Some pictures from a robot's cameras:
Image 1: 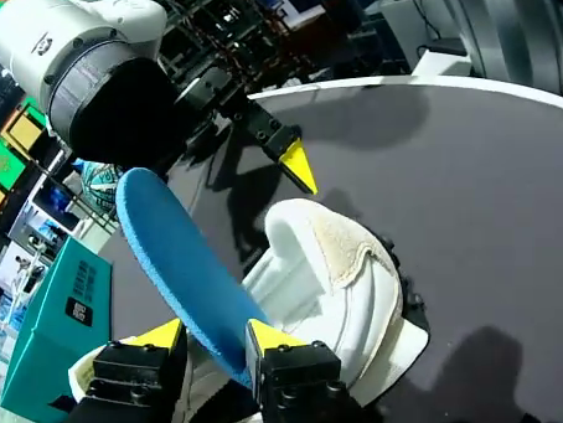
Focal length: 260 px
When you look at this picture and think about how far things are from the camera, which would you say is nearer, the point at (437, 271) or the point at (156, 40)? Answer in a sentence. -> Weighing the point at (437, 271) against the point at (156, 40) for camera distance, the nearer is the point at (437, 271).
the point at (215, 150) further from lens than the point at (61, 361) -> Yes.
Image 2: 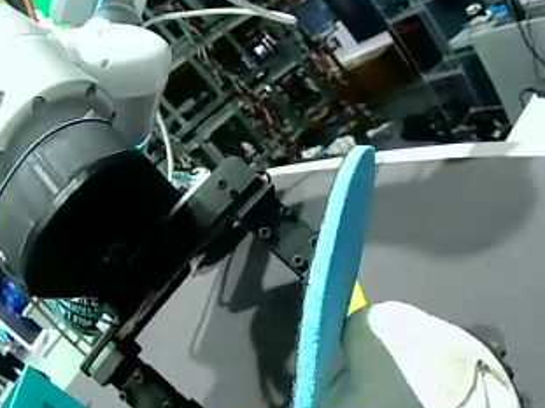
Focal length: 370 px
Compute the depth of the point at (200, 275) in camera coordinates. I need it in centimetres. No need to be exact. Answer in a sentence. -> Measured from the camera, the point at (200, 275) is 64 centimeters away.
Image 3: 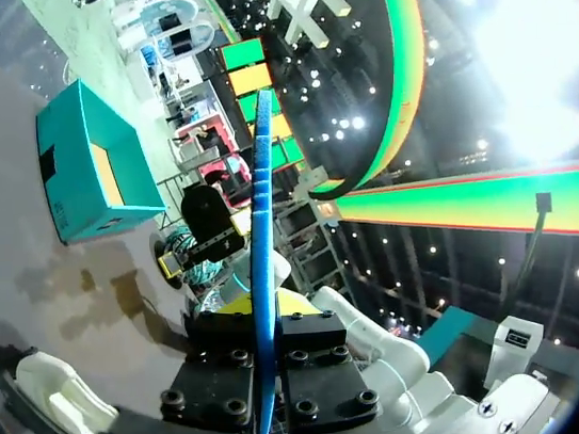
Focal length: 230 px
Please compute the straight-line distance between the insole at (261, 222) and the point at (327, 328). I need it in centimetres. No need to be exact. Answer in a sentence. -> Between the insole at (261, 222) and the point at (327, 328), the distance is 5 centimeters.
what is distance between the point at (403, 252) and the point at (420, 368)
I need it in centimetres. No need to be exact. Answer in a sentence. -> Between the point at (403, 252) and the point at (420, 368), the distance is 640 centimeters.
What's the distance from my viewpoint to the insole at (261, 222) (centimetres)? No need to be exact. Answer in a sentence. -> Along the camera's viewing axis, the insole at (261, 222) is 8 centimeters out.
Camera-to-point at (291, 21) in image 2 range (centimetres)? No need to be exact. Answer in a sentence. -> From the lens, the point at (291, 21) in image 2 is about 47 centimeters away.
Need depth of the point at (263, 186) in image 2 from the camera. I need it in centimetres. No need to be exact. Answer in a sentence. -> The distance between the lens and the point at (263, 186) in image 2 is 17 centimeters.
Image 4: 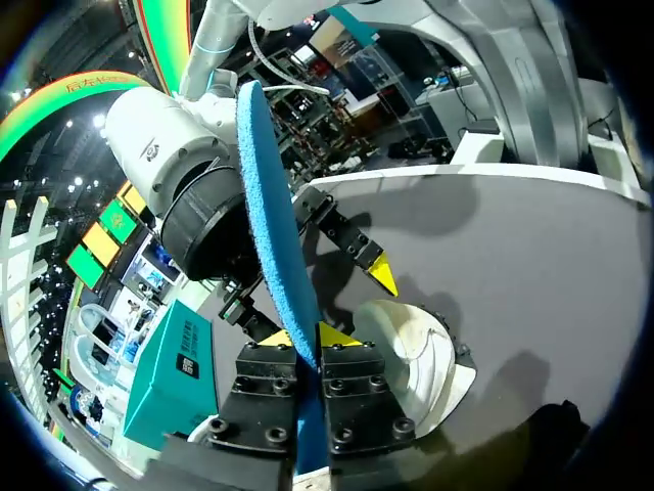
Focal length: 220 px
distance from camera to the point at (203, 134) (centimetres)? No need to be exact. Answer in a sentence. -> From the viewpoint of this photo, the point at (203, 134) is 15 centimeters away.
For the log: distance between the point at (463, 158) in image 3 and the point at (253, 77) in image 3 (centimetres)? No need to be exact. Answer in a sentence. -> In the real scene, the point at (463, 158) in image 3 and the point at (253, 77) in image 3 are separated by 615 centimeters, point to point.
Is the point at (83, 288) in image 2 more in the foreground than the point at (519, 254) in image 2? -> Yes.
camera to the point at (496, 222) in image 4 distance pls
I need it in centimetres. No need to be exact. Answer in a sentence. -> The point at (496, 222) in image 4 sits 20 centimeters from the camera.
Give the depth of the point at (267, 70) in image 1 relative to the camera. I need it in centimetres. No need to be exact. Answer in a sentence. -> The point at (267, 70) in image 1 appears at a camera distance of 273 centimeters.
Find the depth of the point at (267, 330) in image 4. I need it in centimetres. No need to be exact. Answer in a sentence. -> The distance between the lens and the point at (267, 330) in image 4 is 17 centimeters.
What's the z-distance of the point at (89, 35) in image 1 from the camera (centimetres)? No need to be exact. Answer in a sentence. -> In camera coordinates, the point at (89, 35) in image 1 has a depth of 12 centimeters.
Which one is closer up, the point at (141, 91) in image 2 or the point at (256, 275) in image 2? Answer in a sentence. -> Depth-wise, of the point at (141, 91) in image 2 and the point at (256, 275) in image 2, the nearer is the point at (141, 91) in image 2.
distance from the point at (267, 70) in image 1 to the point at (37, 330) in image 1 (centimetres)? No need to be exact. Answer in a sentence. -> Measured point to point, the point at (267, 70) in image 1 and the point at (37, 330) in image 1 are 309 centimeters apart.
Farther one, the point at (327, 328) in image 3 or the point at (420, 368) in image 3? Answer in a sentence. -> Out of the point at (327, 328) in image 3 and the point at (420, 368) in image 3, the one further from the camera is the point at (420, 368) in image 3.
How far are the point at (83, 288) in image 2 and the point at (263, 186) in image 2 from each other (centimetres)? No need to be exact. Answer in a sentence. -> The straight-line distance between the point at (83, 288) in image 2 and the point at (263, 186) in image 2 is 9 centimeters.
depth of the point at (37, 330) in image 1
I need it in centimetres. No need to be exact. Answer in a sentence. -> The point at (37, 330) in image 1 appears at a camera distance of 22 centimeters.
